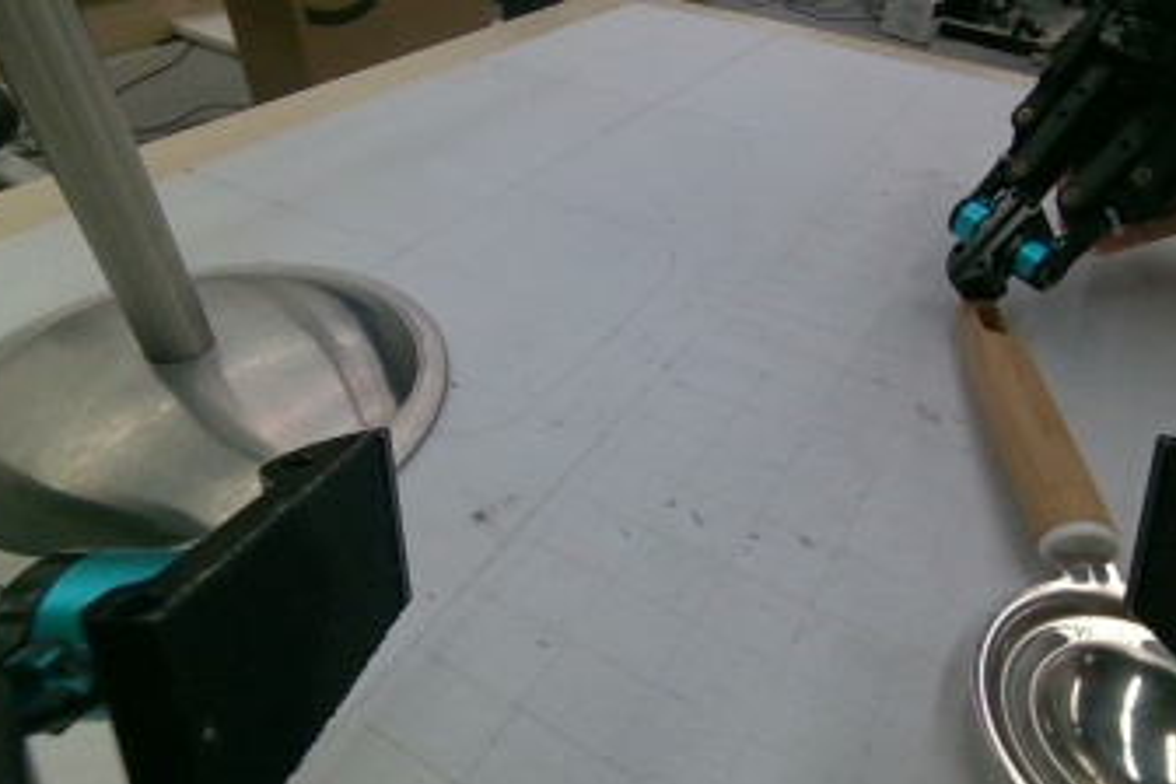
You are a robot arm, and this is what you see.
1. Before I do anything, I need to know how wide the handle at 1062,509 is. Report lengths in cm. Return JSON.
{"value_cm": 2.0}
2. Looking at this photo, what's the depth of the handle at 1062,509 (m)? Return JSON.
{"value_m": 0.197}
